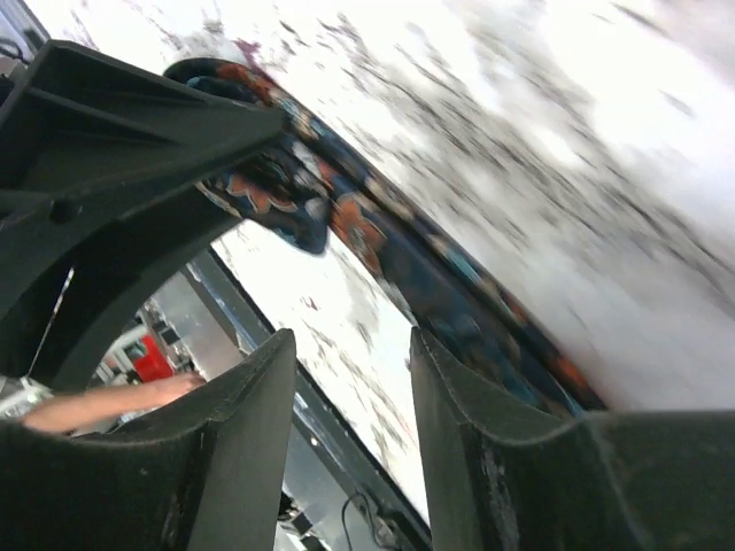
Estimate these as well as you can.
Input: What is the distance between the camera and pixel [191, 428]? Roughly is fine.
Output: 7 centimeters
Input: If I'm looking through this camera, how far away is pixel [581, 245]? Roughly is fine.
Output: 11 centimeters
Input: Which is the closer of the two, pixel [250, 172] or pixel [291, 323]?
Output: pixel [250, 172]
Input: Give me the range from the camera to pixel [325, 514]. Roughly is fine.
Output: 61 centimeters
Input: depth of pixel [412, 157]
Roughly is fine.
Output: 14 centimeters
